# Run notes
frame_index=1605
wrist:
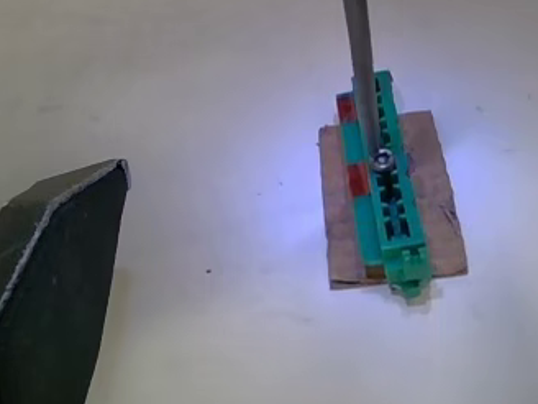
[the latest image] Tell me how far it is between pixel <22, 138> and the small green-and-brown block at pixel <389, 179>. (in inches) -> 3.7
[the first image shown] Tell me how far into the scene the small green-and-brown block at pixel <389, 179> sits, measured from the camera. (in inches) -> 5.1
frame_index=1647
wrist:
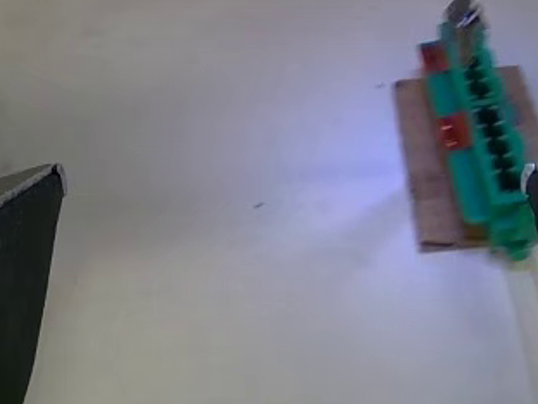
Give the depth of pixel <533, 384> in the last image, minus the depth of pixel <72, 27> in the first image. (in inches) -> -3.0
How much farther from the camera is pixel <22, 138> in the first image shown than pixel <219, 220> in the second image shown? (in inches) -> 1.3
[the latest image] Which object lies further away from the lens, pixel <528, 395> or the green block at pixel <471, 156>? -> green block at pixel <471, 156>
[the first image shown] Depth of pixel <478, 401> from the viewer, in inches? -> 4.4
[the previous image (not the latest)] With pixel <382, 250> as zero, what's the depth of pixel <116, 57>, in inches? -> 2.2
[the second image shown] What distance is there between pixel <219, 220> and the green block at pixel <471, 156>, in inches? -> 1.9
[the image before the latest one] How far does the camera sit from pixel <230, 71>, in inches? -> 6.4
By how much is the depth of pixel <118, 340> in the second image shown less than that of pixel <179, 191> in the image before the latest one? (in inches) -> 1.0
